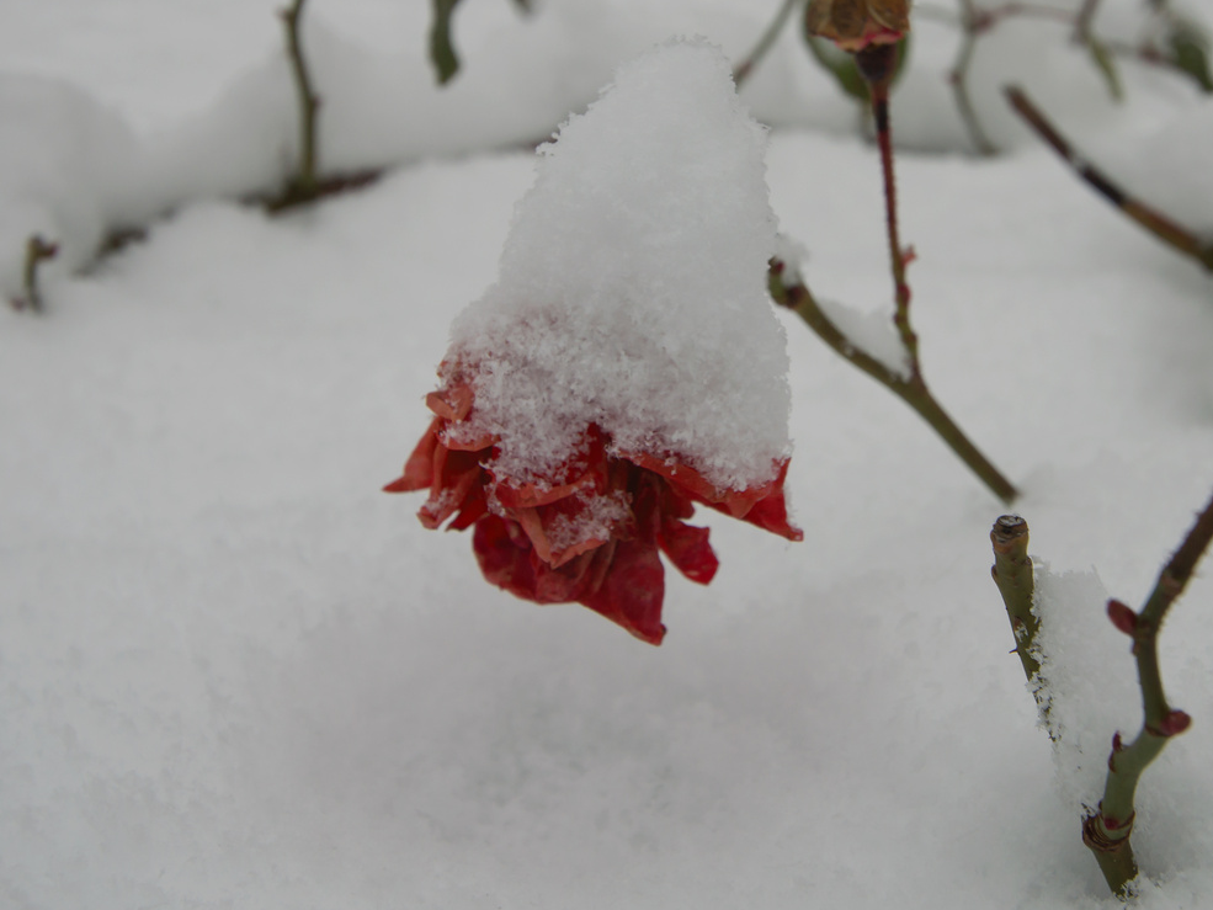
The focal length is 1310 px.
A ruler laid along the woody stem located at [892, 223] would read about 60 millimetres.
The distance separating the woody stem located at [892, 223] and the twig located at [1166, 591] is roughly 104 millimetres.
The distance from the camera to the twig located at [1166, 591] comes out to 202 millimetres.
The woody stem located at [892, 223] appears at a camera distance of 276 millimetres.
